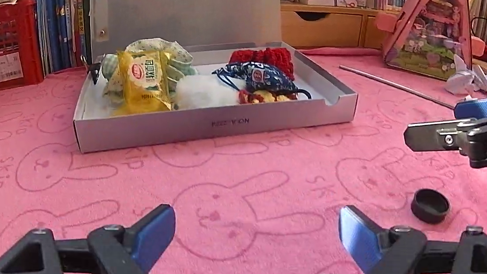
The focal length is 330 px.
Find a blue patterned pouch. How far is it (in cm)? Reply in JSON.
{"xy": [258, 77], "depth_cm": 36.0}
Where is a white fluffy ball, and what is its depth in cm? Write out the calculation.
Pixel: (205, 92)
Opposite edges: (176, 93), (233, 88)
Size in the image = √((233 - 176)² + (93 - 88)²) = 57 px
Real size ≈ 6.0 cm
Distance = focal length × real size / size in the image = 330 × 6.0 / 57 = 34.7 cm
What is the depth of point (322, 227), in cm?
22.9
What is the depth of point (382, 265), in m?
0.08
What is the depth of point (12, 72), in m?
0.43
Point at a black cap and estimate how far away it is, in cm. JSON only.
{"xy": [430, 206], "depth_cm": 24.2}
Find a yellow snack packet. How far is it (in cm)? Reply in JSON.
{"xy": [141, 81], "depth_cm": 31.5}
